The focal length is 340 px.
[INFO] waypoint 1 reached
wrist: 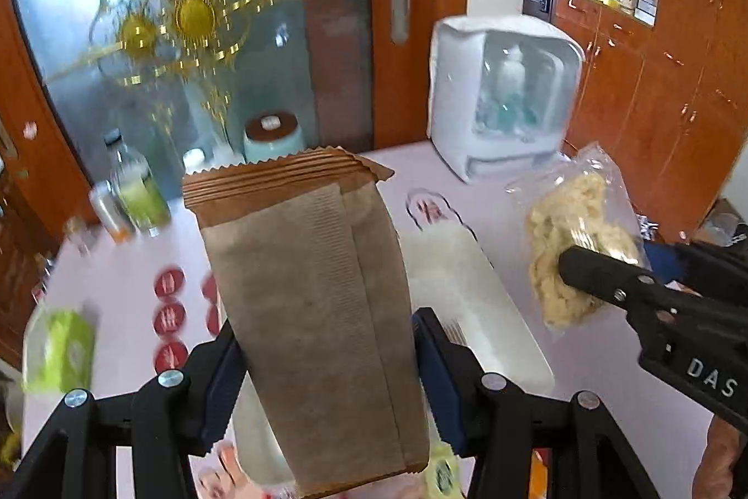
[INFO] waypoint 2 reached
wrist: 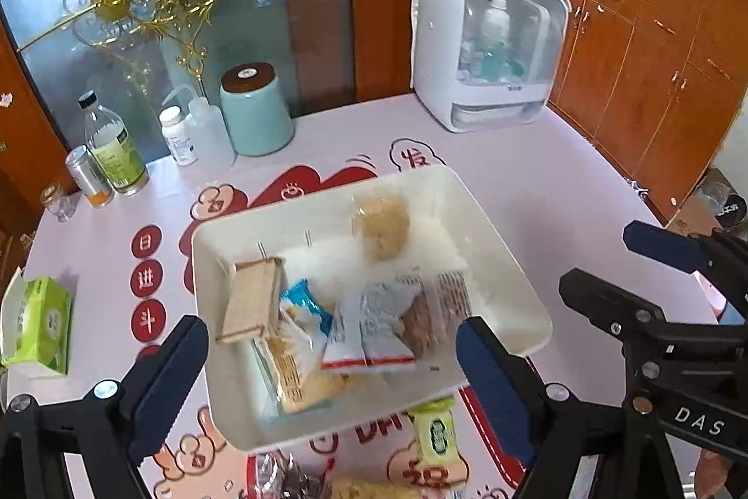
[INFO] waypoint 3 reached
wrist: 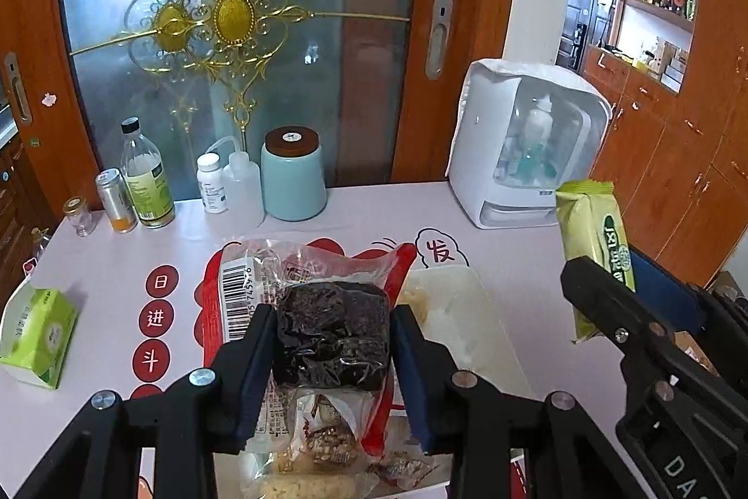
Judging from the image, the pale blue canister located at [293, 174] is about sixteen centimetres long.
